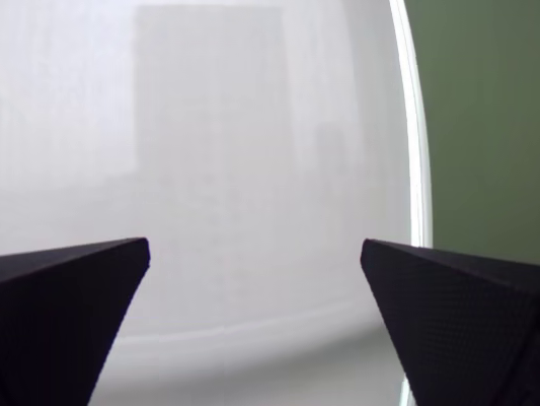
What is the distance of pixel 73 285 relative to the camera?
6.5 centimetres

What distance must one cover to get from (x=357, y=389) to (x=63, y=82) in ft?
2.719

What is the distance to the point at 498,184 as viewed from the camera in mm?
746

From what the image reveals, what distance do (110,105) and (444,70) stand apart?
0.668 meters

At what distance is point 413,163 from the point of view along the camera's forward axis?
67.7 centimetres

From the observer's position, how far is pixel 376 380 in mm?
696

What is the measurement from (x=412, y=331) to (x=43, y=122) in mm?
572

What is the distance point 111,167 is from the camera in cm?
50.3

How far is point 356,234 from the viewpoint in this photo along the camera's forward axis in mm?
648

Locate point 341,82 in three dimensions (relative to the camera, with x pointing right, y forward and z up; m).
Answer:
(0.136, 0.613, 0.221)

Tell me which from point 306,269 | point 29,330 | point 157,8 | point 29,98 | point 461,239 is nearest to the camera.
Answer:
point 29,330

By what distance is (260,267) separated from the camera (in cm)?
59.3

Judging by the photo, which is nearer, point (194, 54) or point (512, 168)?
point (194, 54)

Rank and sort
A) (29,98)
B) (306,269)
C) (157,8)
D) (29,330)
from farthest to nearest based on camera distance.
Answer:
(306,269), (157,8), (29,98), (29,330)

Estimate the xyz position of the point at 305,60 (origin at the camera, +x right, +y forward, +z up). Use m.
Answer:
(0.065, 0.585, 0.253)

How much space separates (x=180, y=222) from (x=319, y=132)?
0.286 m

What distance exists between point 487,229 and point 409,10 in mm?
553

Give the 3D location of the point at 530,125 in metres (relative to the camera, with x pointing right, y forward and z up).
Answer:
(0.716, 0.739, 0.184)

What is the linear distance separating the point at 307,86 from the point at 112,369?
614 millimetres

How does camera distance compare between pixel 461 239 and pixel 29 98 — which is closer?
pixel 29 98

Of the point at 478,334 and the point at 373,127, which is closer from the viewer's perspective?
the point at 478,334

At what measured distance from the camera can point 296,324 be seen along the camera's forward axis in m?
0.622

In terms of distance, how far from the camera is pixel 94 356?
72 mm
